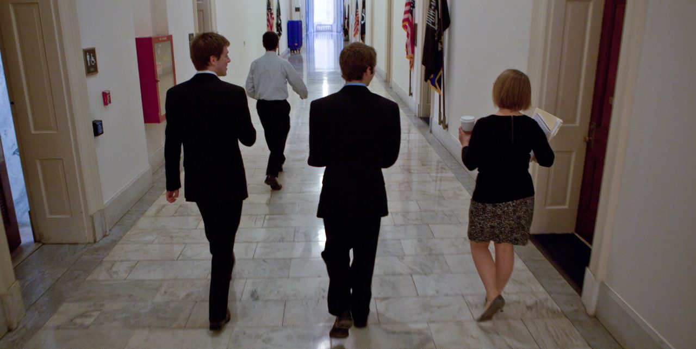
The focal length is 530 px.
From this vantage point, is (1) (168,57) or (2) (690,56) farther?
(1) (168,57)

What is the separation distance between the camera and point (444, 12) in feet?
22.3

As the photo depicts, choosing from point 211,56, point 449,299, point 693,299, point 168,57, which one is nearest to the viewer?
point 693,299

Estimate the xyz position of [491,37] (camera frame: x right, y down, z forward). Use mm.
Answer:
(1428, -1369, 5273)

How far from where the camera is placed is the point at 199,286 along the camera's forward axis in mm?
3543

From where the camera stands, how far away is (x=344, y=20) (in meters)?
28.2

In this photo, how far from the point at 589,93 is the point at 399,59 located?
294 inches

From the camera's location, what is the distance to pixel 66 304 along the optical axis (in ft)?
10.9

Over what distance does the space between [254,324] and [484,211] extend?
147 cm

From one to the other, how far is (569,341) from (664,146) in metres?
1.17

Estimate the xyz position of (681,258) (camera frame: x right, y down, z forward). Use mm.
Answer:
(1491, 376, 2365)

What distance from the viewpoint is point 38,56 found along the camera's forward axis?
3750 millimetres

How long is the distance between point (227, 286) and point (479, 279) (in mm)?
1719

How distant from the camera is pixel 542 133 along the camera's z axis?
2732mm

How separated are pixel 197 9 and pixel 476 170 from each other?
547cm

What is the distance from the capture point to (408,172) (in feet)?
20.0

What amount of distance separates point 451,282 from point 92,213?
2825 millimetres

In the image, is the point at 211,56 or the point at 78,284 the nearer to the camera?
the point at 211,56

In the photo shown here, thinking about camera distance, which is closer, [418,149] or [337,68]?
[418,149]

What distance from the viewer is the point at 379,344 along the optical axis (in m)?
2.90

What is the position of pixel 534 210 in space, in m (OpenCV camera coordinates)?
(1.51, 0.29, 4.27)

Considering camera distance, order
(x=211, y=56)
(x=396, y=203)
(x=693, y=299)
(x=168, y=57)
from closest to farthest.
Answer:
(x=693, y=299), (x=211, y=56), (x=396, y=203), (x=168, y=57)

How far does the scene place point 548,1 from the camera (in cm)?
377
